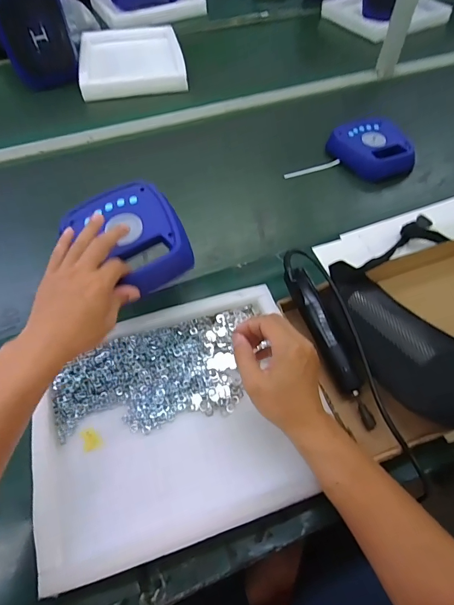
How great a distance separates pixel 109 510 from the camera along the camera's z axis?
0.426m

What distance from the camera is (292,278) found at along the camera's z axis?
22.66 inches

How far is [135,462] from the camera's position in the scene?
456 millimetres

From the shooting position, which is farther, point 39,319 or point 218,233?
point 218,233

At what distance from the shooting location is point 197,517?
0.433m

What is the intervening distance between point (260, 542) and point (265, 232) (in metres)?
0.507

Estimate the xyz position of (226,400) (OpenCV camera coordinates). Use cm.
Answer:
(-0.1, 13.0, 49.6)

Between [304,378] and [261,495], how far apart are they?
156mm

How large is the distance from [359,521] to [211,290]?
1.293 feet

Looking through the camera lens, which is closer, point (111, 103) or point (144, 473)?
point (144, 473)

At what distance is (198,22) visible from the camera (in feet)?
4.262

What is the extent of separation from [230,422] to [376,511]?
0.629 feet

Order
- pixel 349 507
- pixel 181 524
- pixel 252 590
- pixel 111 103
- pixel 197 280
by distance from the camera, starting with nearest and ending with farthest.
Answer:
pixel 349 507, pixel 181 524, pixel 197 280, pixel 252 590, pixel 111 103

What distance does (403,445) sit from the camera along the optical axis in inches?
17.33

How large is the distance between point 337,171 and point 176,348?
0.541 meters

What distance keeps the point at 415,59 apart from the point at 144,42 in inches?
38.14

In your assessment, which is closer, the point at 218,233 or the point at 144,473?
the point at 144,473

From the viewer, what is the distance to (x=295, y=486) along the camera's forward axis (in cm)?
43.6

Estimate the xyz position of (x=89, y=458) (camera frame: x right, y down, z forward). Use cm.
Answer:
(-16.6, 18.9, 45.0)

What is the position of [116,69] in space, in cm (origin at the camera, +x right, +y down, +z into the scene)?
(-31.1, -65.6, 104.4)

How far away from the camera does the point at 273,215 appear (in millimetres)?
746

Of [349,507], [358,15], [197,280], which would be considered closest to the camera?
[349,507]

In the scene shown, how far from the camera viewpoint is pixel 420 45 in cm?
131.3
